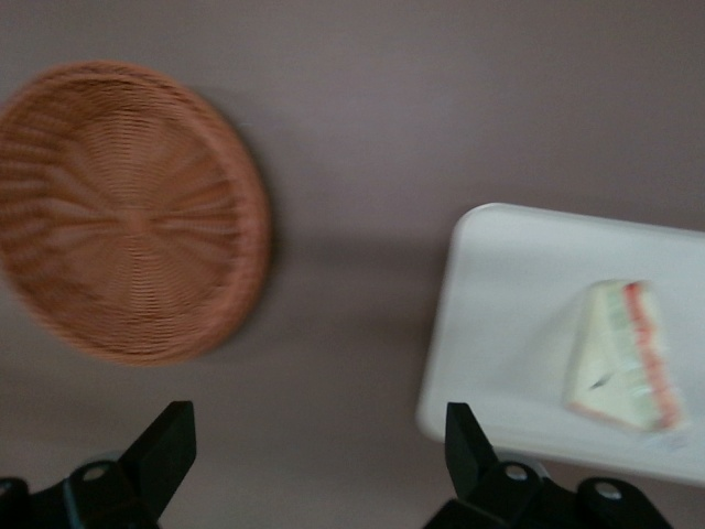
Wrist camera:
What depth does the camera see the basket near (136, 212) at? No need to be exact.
~452 mm
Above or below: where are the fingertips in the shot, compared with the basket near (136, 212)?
below
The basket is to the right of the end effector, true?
no
